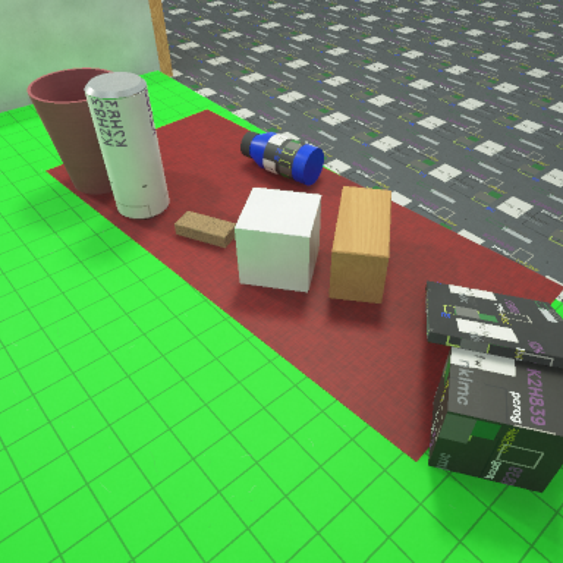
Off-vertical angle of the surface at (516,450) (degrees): 0
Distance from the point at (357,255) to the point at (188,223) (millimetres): 184
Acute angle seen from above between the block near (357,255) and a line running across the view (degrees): 80
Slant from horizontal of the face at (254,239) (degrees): 90
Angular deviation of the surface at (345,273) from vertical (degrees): 0
